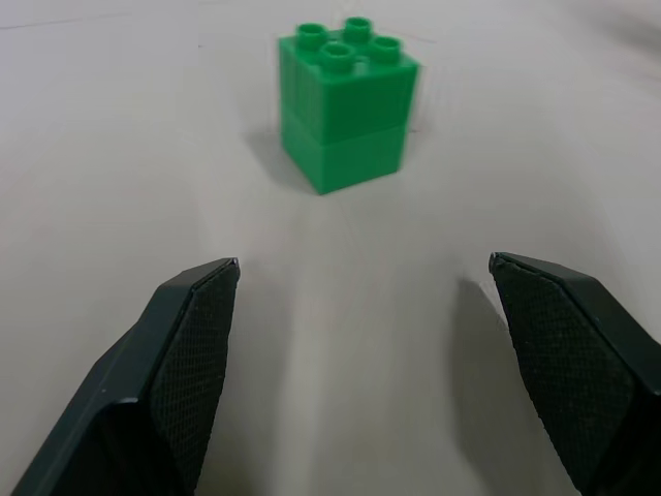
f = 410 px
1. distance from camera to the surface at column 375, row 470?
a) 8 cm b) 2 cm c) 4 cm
a
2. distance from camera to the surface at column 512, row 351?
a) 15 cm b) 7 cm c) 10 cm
c
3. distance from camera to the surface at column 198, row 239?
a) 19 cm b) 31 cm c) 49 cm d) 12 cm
d
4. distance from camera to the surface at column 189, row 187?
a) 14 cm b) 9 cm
a
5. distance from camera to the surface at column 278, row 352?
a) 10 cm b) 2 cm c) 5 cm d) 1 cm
a
